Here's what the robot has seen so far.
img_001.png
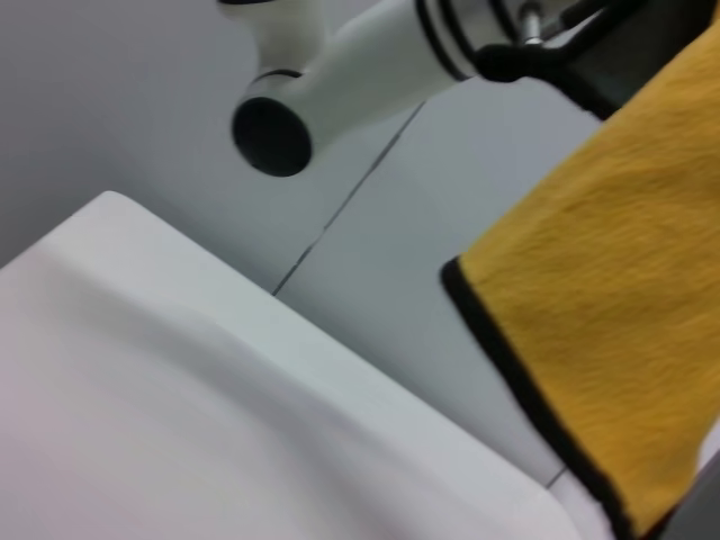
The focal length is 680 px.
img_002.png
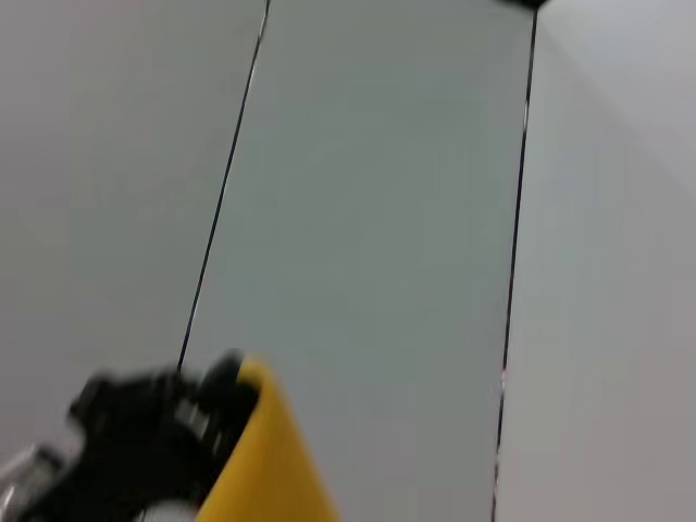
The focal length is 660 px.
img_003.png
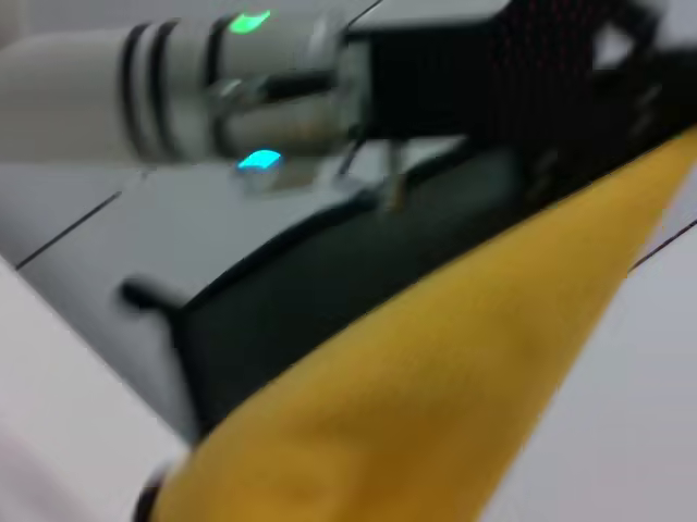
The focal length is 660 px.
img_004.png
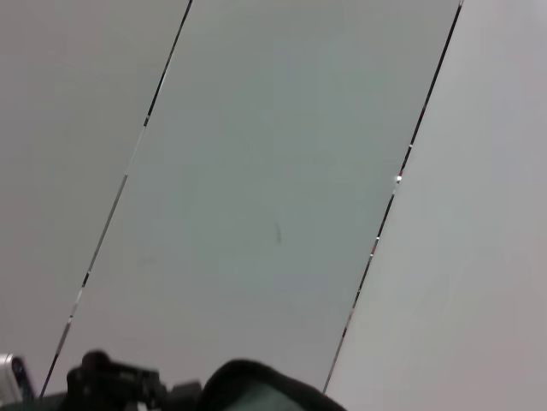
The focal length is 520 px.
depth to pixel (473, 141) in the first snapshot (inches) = 28.2
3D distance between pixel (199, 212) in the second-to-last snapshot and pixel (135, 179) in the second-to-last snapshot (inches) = 2.7
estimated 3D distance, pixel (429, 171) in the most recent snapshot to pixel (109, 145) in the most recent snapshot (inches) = 18.4
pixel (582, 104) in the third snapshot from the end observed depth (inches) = 33.3
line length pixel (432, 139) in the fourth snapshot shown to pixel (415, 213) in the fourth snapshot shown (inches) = 4.7
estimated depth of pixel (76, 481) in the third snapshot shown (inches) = 20.2
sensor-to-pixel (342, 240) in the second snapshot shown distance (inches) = 32.5
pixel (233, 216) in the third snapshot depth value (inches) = 26.4
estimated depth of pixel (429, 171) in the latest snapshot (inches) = 31.2
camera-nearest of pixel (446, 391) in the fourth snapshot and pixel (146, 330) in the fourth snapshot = pixel (446, 391) in the fourth snapshot
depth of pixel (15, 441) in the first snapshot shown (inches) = 11.7
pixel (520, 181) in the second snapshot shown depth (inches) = 36.6
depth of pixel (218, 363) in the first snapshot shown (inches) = 20.0
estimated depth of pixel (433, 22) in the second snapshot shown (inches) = 37.7
